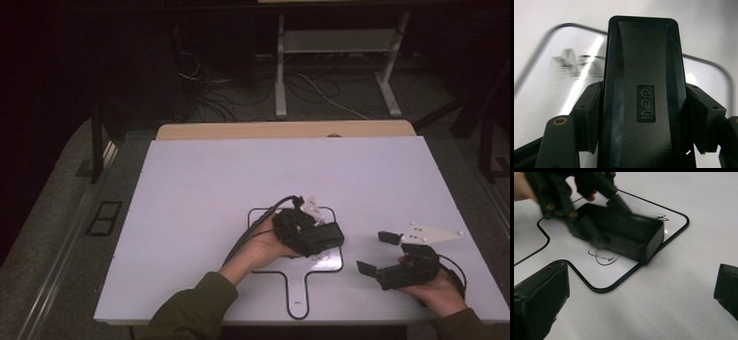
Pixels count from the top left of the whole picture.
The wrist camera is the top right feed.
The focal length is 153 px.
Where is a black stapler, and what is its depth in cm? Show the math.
Pixel: (642, 97)
Endpoints: (603, 91), (685, 91)
Size in the image = 685 - 603 = 82 px
Physical size: about 4.3 cm
Depth = focal length * physical size / size in the image = 153 * 4.3 / 82 = 8.0 cm
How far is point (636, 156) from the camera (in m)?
0.07
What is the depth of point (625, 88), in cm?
7.9
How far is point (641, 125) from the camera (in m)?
0.07
